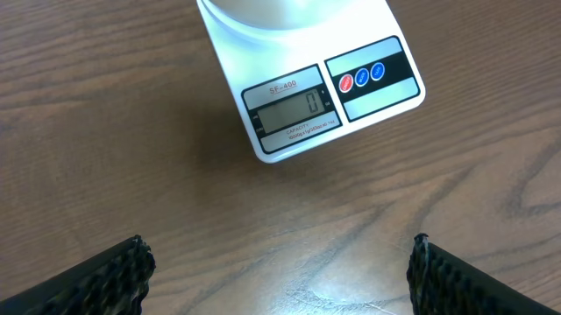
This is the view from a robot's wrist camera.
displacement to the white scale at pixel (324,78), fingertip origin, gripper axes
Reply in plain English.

1.4 inches to the right, 1.1 inches up and 6.5 inches forward, relative to the hand.

